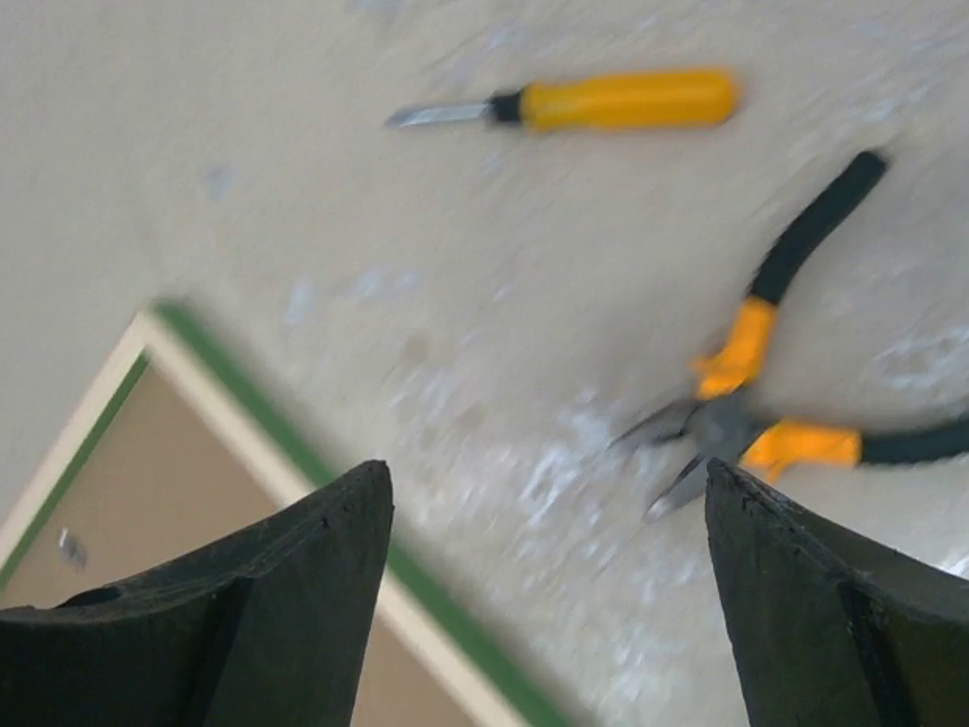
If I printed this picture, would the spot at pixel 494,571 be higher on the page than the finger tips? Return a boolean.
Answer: False
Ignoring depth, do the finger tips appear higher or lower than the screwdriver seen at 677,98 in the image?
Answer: Lower
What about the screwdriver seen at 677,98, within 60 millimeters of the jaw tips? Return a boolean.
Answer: False
